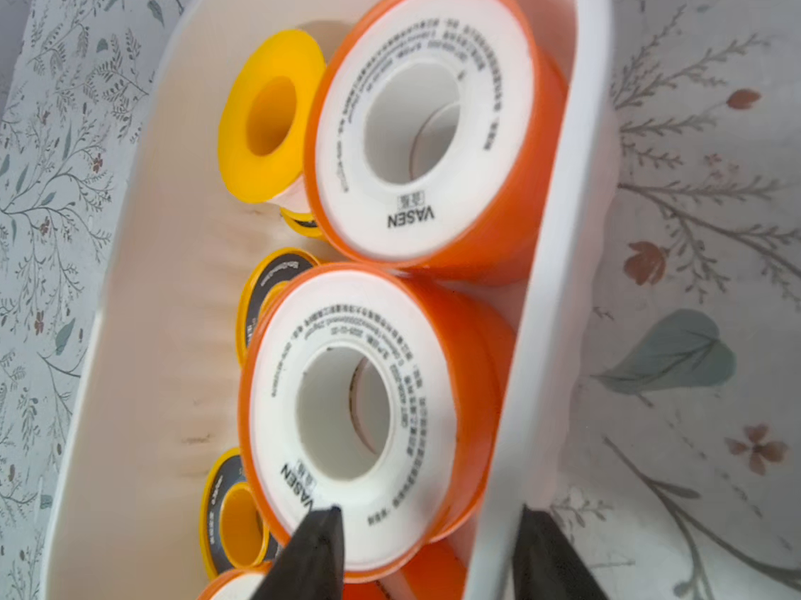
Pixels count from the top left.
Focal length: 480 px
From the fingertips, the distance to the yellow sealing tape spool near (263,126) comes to 5.6 inches.
